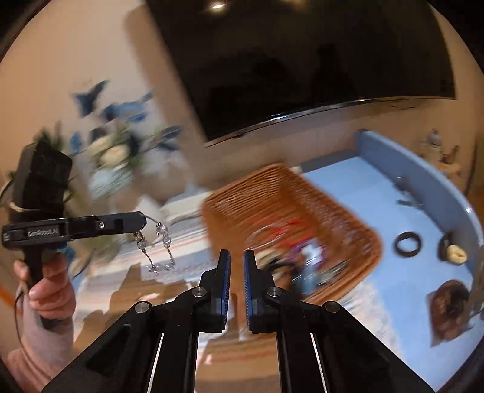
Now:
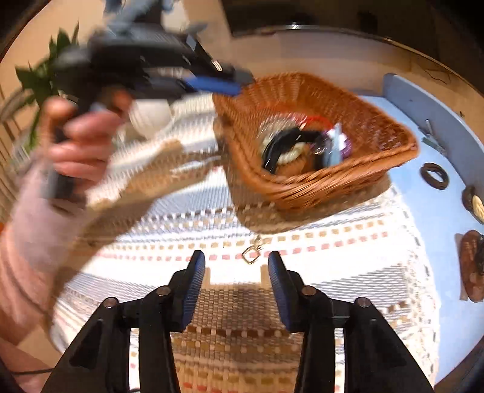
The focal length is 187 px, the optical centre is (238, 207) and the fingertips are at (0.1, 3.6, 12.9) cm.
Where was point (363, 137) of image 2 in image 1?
[338, 238]
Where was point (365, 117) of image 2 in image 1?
[339, 220]
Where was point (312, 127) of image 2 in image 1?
[291, 236]
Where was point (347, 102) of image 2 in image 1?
[322, 202]
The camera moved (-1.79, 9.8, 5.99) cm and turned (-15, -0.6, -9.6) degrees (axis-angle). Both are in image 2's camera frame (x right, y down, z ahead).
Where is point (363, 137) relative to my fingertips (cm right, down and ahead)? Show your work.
In image 1: (338, 238)
Lens distortion: too large to triangulate
Depth ~ 19.4 cm
Right of the camera ~ 16.6 cm
Down from the camera ~ -9.3 cm
From the fingertips = (right, down, depth) - fingertips = (16.6, -9.3, 19.4) - (0.1, 3.6, 12.9) = (16.5, -12.9, 6.5) cm
Between the fingers? no
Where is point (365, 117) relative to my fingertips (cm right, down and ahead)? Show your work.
In image 1: (339, 220)
Lens distortion: too large to triangulate
Depth ~ 18.4 cm
Right of the camera ~ 16.9 cm
Down from the camera ~ -11.9 cm
From the fingertips = (right, down, depth) - fingertips = (16.9, -11.9, 18.4) - (0.1, 3.6, 12.9) = (16.8, -15.5, 5.5) cm
Between the fingers? no
